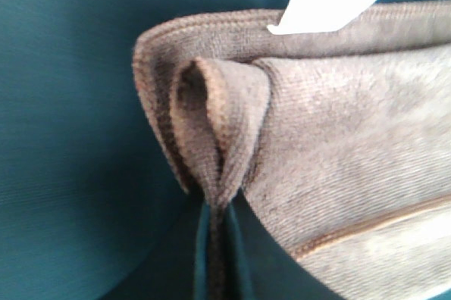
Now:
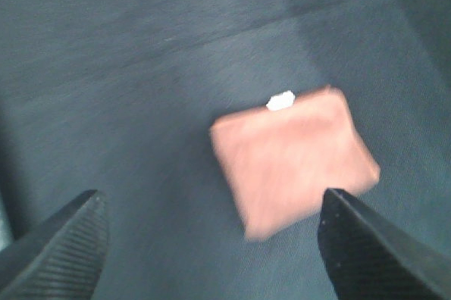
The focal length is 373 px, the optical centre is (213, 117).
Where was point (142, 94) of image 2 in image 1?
out of view
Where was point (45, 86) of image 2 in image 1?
out of view
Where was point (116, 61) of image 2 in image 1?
out of view
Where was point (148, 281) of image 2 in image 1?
out of view
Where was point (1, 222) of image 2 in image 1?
out of view
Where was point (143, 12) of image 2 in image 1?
out of view
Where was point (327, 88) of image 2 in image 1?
out of view
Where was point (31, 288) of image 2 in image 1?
on the gripper
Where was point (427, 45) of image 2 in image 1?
out of view
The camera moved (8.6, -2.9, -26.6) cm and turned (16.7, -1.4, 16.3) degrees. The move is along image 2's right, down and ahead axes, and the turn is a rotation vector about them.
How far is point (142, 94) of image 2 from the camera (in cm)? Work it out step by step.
Same point in image 1: out of view, so can't triangulate
Estimated depth ≈ 45.5 cm
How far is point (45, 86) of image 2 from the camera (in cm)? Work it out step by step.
Same point in image 1: out of view, so can't triangulate
Estimated depth ≈ 44.3 cm
